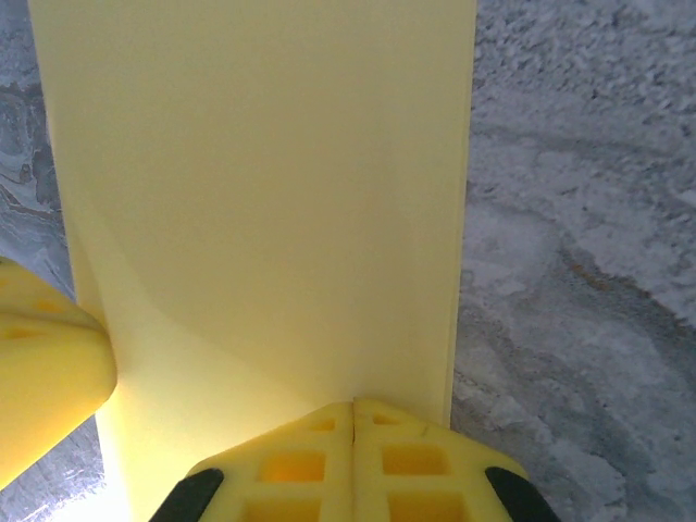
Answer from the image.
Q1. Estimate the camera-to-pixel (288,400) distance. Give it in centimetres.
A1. Around 10.4 centimetres.

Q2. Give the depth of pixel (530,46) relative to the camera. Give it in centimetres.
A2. The depth is 6.4 centimetres.

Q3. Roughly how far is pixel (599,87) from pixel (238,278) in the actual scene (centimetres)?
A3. Looks like 8.2 centimetres.

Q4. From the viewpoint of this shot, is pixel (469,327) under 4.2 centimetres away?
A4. no

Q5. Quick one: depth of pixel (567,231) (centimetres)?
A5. Close to 6.6 centimetres.

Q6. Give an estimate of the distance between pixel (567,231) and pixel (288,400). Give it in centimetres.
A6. I'd say 7.3 centimetres.

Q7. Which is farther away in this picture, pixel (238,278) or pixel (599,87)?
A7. Pixel (238,278), it's more distant.

